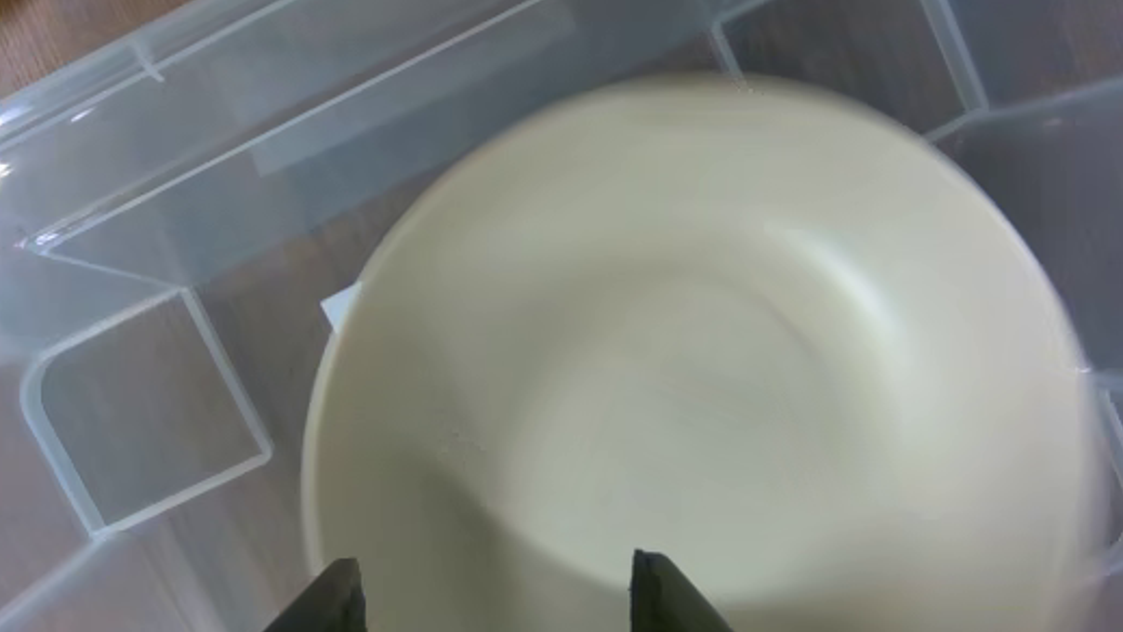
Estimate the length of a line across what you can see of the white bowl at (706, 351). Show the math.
Physical size ≈ 21.9 cm
Opposite edges: (314, 404), (1089, 404)
Size in the image = 1089 - 314 = 775 px
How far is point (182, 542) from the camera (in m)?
0.26
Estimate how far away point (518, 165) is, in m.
0.18
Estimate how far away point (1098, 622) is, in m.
0.27
